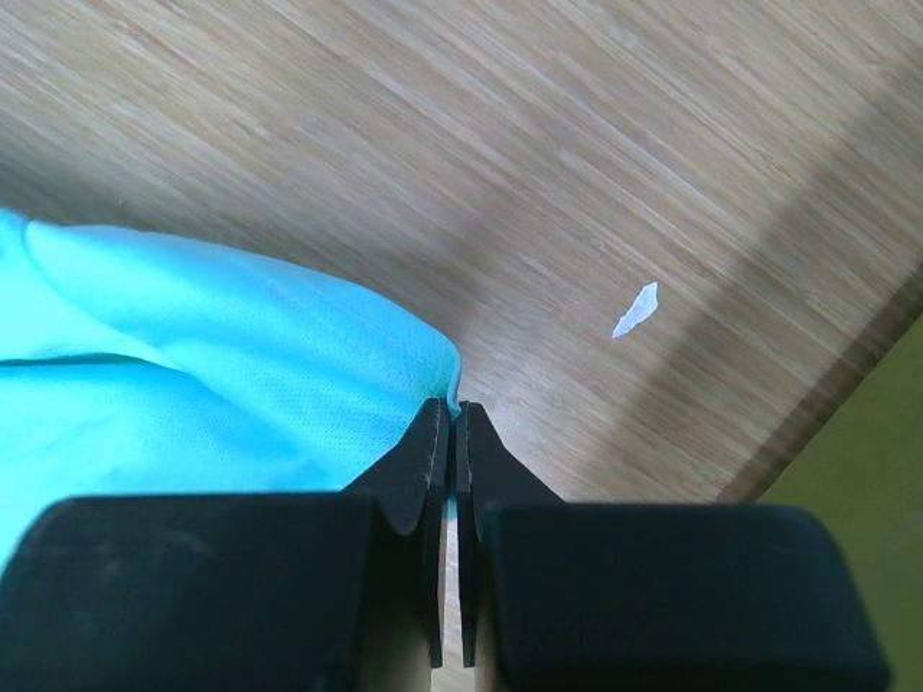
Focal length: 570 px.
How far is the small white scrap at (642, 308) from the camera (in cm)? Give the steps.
Actual span ≈ 2.6 cm
Opposite edges: (620, 337), (657, 289)
Span in pixels = sqrt((657 - 620)^2 + (337 - 289)^2) = 61 px
Depth = focal length * actual span / span in pixels = 570 * 2.6 / 61 = 24.3 cm
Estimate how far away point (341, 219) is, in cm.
23.0
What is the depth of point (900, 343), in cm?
23.0
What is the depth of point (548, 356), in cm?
24.6
